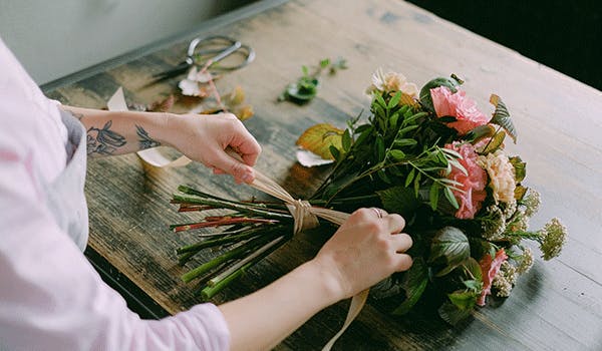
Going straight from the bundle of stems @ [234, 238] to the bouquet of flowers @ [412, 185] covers 21.7 centimeters.
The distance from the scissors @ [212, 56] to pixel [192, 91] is 10.7 centimeters.
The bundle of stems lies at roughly 113.5 centimeters from the camera.
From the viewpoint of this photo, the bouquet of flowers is 109.8 centimeters away.
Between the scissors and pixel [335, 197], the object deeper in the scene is the scissors.
